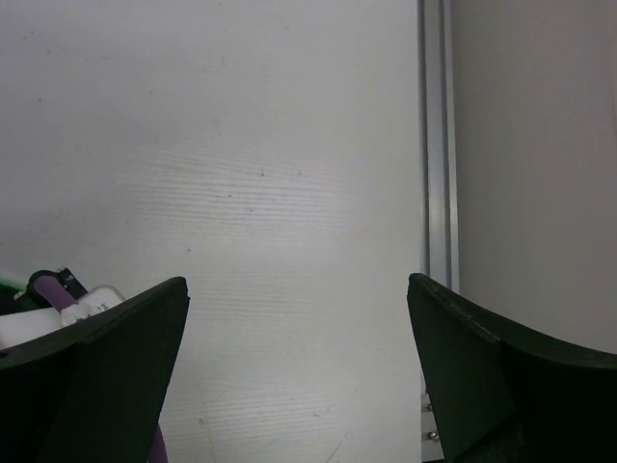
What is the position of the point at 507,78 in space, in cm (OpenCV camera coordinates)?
(22.6, -17.8, 43.2)

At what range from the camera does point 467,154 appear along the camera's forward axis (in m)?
0.47

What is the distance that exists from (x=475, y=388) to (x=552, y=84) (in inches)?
15.79

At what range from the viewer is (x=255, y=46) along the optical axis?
38.2 centimetres

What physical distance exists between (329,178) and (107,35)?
0.24 metres

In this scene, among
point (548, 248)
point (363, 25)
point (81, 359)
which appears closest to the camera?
point (81, 359)

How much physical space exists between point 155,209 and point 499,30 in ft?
1.43

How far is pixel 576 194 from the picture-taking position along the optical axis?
349 millimetres

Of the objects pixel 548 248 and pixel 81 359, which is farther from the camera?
pixel 548 248

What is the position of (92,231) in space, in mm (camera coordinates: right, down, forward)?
(-182, -3, 315)

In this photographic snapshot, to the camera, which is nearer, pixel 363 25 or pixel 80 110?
pixel 80 110

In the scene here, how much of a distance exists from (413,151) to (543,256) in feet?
0.56

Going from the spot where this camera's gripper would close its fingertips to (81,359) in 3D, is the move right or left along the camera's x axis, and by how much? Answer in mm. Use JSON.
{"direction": "left", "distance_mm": 43}

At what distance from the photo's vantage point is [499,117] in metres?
0.44

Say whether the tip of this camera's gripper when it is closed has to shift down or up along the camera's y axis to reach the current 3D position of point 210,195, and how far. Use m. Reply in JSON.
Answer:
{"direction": "up", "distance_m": 0.055}

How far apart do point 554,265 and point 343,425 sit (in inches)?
10.07

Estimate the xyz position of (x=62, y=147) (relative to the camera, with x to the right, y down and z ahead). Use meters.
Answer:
(-0.208, -0.073, 0.315)

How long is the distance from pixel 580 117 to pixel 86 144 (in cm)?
44.3

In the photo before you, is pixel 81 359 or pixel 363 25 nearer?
pixel 81 359

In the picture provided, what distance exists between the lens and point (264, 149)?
373 mm

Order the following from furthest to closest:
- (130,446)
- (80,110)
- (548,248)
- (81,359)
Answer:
(548,248) > (80,110) > (130,446) > (81,359)

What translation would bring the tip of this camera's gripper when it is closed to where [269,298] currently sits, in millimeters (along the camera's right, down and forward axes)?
(-33, 41, 208)

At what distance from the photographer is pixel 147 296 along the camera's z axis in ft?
0.39

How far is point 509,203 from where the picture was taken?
1.375 feet

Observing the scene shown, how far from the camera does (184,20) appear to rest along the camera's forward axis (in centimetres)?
36.1

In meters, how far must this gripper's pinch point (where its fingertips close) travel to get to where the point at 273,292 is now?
0.21

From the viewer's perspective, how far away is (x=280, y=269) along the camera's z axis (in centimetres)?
36.3
